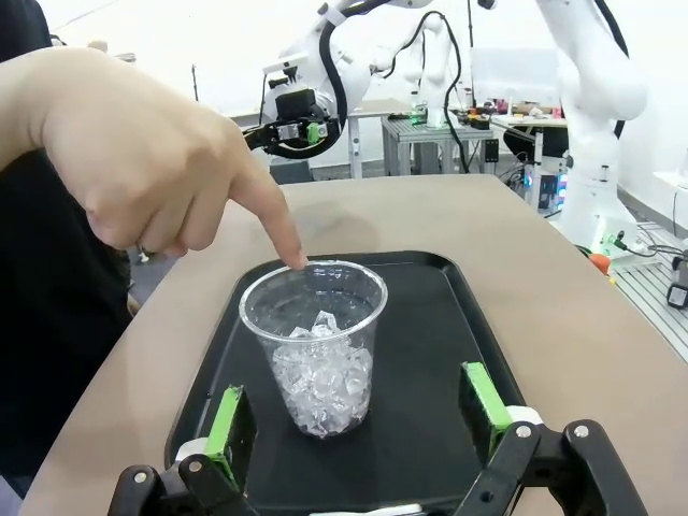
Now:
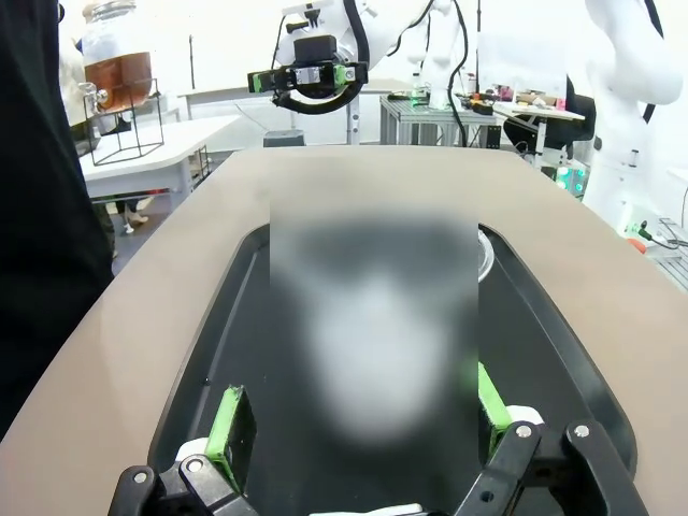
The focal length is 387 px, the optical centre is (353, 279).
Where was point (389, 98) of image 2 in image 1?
[390, 118]
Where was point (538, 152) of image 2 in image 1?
[536, 161]
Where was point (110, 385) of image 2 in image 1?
[136, 401]
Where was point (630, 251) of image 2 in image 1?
[588, 270]
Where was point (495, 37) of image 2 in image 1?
[488, 51]
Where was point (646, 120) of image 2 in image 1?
[617, 135]
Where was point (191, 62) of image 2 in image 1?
[196, 92]
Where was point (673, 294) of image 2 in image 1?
[623, 307]
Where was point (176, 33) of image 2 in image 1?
[180, 64]
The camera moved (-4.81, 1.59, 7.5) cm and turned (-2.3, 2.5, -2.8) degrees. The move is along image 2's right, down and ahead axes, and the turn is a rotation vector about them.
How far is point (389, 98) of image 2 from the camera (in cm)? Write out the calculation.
Match in image 1: (390, 118)
Lens distortion: too large to triangulate
Depth by eye ~ 259.1 cm
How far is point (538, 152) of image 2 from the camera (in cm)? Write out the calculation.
Match in image 1: (536, 161)
Lens distortion: too large to triangulate
Depth by eye ~ 226.5 cm
